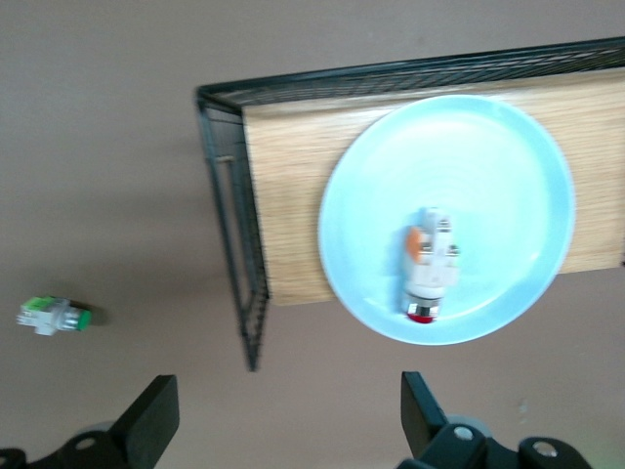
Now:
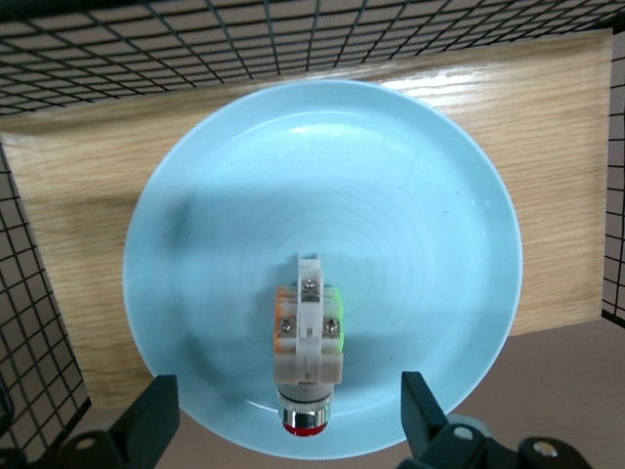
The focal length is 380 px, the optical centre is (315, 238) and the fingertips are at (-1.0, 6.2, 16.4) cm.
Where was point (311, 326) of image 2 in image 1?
[443, 247]
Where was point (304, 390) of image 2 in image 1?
[428, 290]
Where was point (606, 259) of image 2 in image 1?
out of view
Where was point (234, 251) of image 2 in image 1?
[383, 202]
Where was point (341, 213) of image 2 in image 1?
[455, 180]
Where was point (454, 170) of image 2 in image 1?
[533, 156]
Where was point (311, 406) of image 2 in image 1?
[431, 302]
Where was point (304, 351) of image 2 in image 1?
[436, 263]
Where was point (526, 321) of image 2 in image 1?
[569, 264]
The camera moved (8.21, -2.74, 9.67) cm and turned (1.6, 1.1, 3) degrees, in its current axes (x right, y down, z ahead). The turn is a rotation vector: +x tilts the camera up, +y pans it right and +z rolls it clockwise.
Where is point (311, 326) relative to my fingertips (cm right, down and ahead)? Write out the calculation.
Match in image 1: (443, 247)
Lens distortion: small
Corrected for the turn = (443, 247) rotated by (-1.6, -1.1, -3) degrees = (436, 251)
Disparity in x = 436 - 311 = 125 px
Pixels from centre = 436 - 315 = 121 px
Depth = (focal length · move right - pixels from centre · move ahead) / disparity = (380 · 8.21 - 121 · 9.67) / 125 = (3119.8 - 1170.07) / 125 = 1949.73 / 125 = 15.6 cm
Right of the camera = (x - centre x) · depth / focal length = (311 - 315) · 15.6 / 380 = -0.2 cm
Down from the camera = (y - centre y) · depth / focal length = (326 - 238) · 15.6 / 380 = 3.6 cm
Offset = (right, down, depth) - fingertips = (-0.2, 3.6, 15.6) - (-1.0, 6.2, 16.4) = (0.8, -2.6, -0.8) cm
Between the fingers? no
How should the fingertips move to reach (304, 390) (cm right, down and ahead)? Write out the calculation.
Match in image 1: (428, 290)
Lens distortion: small
Corrected for the turn = (428, 290) rotated by (-1.6, -1.1, -3) degrees = (423, 295)
Disparity in x = 423 - 304 = 119 px
Pixels from centre = 423 - 315 = 108 px
Depth = (focal length · move right - pixels from centre · move ahead) / disparity = (380 · 8.21 - 108 · 9.67) / 119 = (3119.8 - 1044.36) / 119 = 2075.44 / 119 = 17.4 cm
Right of the camera = (x - centre x) · depth / focal length = (304 - 315) · 17.4 / 380 = -0.5 cm
Down from the camera = (y - centre y) · depth / focal length = (390 - 238) · 17.4 / 380 = 7.0 cm
Offset = (right, down, depth) - fingertips = (-0.5, 7.0, 17.4) - (-1.0, 6.2, 16.4) = (0.5, 0.8, 1.0) cm
Between the fingers? maybe
